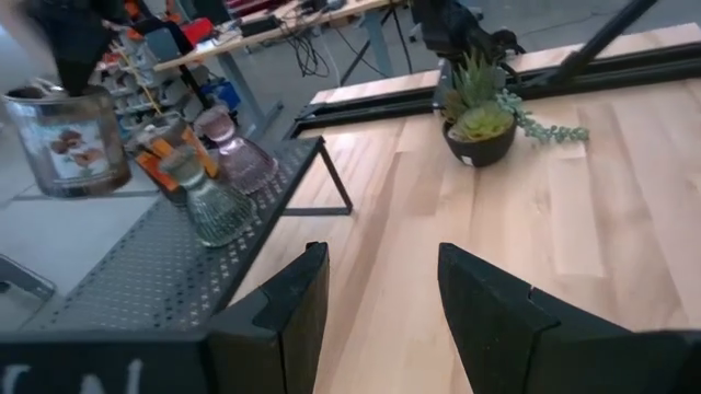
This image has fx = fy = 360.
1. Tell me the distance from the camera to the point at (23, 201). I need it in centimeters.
The point at (23, 201) sits about 359.0 cm away.
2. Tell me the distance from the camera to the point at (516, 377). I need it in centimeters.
The point at (516, 377) sits about 6.5 cm away.
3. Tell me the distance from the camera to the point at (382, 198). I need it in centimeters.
The point at (382, 198) sits about 55.1 cm away.
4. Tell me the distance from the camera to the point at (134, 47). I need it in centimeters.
The point at (134, 47) sits about 255.0 cm away.
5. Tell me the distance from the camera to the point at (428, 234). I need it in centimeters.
The point at (428, 234) sits about 46.6 cm away.
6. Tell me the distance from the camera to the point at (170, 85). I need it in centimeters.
The point at (170, 85) sits about 281.3 cm away.
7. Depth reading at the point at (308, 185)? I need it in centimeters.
Estimated at 65.0 cm.
